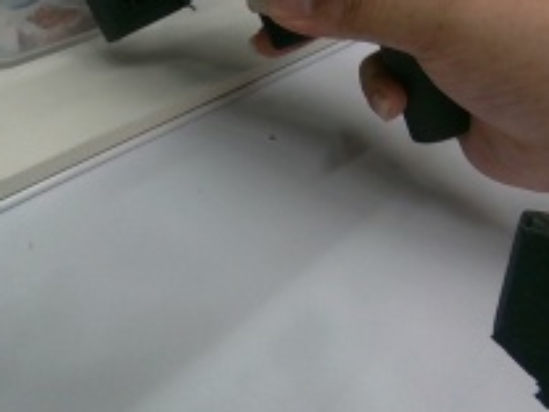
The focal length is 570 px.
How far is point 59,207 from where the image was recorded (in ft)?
0.66

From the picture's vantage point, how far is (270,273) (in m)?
0.21

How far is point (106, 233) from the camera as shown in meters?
0.20

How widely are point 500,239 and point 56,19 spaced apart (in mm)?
207

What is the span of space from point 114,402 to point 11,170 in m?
0.09

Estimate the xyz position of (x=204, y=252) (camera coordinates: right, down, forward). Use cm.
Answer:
(-2.6, 1.7, 20.6)

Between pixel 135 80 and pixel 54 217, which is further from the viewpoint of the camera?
pixel 135 80

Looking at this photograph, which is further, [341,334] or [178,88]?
[178,88]

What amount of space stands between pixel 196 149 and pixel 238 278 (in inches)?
2.73

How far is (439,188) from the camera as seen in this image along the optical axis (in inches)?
10.64

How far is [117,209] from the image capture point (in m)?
0.21

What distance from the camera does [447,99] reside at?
0.708 feet

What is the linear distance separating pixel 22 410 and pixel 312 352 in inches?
3.58

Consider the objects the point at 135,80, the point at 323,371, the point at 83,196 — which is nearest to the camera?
the point at 323,371

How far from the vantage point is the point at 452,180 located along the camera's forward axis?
0.909 feet

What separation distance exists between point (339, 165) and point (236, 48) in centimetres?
8.1

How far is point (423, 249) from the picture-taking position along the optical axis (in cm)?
23.8

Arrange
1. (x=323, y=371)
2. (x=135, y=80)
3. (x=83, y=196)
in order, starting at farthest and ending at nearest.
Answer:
(x=135, y=80)
(x=83, y=196)
(x=323, y=371)

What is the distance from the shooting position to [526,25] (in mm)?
182

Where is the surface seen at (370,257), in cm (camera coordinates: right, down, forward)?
(3.5, 1.9, 22.7)

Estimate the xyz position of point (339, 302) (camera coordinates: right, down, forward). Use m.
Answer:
(0.021, 0.034, 0.207)

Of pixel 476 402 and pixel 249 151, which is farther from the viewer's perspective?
pixel 249 151

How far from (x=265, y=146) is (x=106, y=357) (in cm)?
12.7
